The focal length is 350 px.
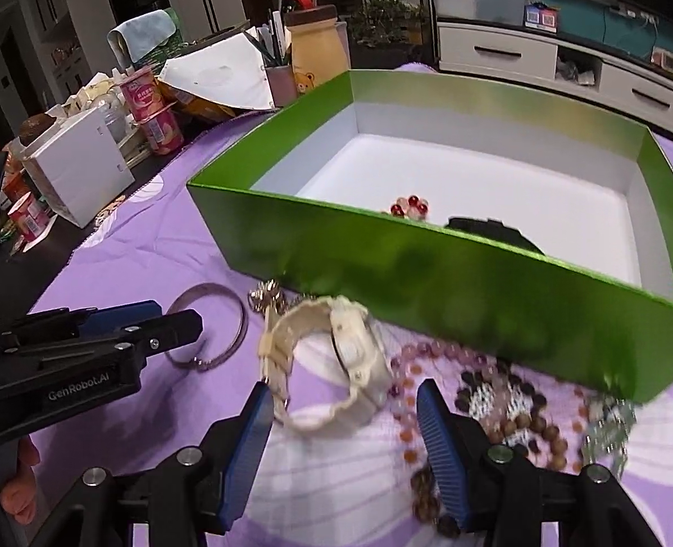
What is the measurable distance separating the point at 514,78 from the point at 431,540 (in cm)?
189.3

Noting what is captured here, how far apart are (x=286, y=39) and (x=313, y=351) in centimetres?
44.6

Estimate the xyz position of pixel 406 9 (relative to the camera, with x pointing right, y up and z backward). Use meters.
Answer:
(0.362, 1.454, -1.458)

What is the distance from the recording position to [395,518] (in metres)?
0.117

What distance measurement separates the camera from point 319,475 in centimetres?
13.6

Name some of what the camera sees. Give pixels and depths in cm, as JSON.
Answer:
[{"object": "cream watch", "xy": [352, 340], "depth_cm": 13.5}, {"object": "green box", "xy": [464, 273], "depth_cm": 12.9}]

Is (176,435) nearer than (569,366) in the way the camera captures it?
No

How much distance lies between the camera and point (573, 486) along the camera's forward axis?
2.32 inches

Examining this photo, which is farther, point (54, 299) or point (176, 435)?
point (54, 299)

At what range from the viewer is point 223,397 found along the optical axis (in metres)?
0.169

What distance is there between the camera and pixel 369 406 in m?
0.138

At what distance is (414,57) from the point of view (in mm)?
1555

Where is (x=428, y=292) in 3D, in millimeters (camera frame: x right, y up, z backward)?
(41, -8, -149)

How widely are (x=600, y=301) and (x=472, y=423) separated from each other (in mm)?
68

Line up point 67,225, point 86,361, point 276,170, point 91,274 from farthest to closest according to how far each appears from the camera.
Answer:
point 67,225 > point 91,274 > point 276,170 > point 86,361

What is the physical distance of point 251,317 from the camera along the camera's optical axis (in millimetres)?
203

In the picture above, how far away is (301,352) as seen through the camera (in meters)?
0.181

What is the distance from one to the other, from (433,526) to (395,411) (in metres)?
0.058
